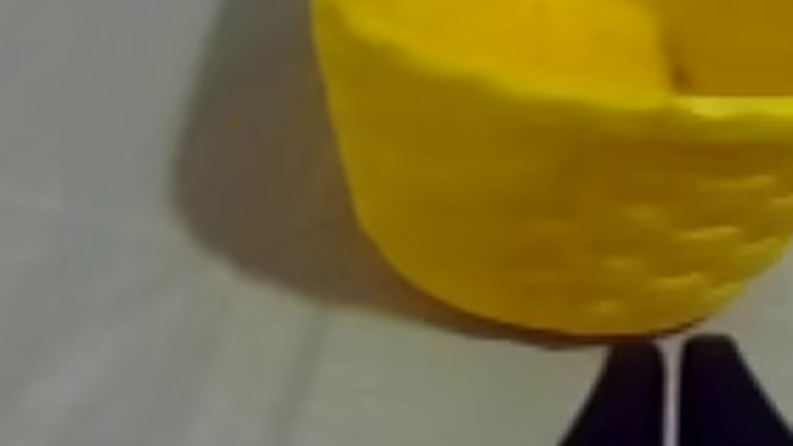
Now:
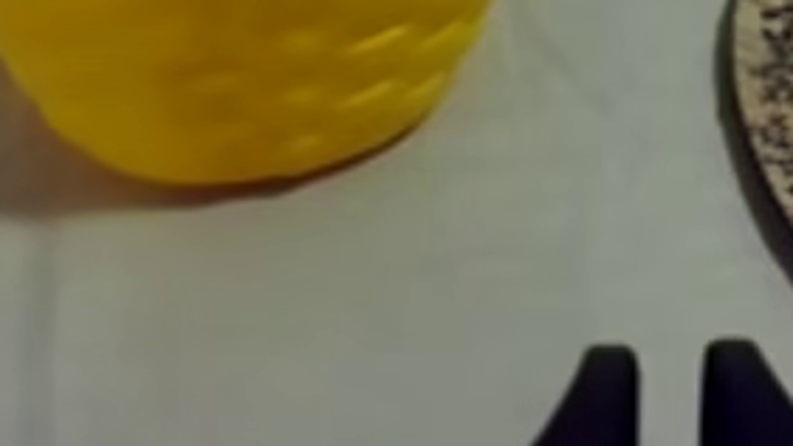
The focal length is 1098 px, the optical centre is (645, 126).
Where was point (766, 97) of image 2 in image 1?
out of view
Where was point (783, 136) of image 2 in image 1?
out of view
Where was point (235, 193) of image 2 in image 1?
[515, 334]
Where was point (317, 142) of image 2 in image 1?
[613, 310]
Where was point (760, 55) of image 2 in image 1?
out of view
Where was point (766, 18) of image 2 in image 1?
out of view
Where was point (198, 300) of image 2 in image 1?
[457, 421]
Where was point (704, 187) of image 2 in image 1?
out of view
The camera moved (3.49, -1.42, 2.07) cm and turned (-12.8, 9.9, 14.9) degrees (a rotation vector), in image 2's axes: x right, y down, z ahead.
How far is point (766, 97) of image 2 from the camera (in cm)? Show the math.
Match in image 1: out of view, so can't triangulate
Depth by eye ~ 38.3 cm
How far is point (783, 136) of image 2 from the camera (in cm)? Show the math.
Match in image 1: out of view, so can't triangulate
Depth by eye ~ 37.1 cm
